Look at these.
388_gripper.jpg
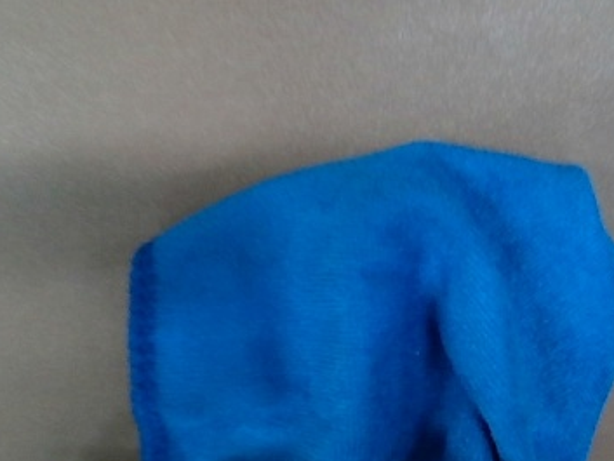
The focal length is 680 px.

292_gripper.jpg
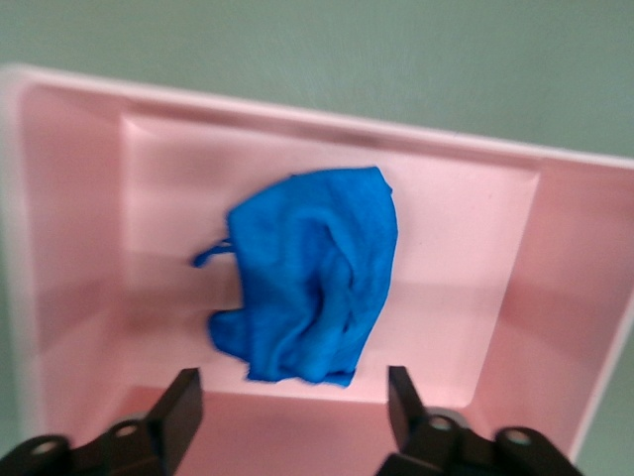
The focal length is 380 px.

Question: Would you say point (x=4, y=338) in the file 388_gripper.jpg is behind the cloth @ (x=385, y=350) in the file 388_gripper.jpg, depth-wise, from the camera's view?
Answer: Yes.

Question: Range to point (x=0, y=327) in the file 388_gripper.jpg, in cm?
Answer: Close to 17 cm.

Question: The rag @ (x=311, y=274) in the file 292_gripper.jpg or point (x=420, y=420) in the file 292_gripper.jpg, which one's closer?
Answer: Point (x=420, y=420) in the file 292_gripper.jpg is the nearer one.

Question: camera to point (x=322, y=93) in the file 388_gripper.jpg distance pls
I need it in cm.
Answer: Maybe 16 cm.

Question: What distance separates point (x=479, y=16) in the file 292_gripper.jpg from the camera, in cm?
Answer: Around 25 cm.

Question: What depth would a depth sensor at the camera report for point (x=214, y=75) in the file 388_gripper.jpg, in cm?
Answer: Around 16 cm.

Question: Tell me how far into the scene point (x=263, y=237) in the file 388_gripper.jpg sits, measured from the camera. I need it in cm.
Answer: Approximately 14 cm.

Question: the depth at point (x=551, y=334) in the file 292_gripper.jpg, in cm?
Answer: The depth is 26 cm.

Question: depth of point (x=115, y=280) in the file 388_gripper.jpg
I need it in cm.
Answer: Maybe 17 cm.

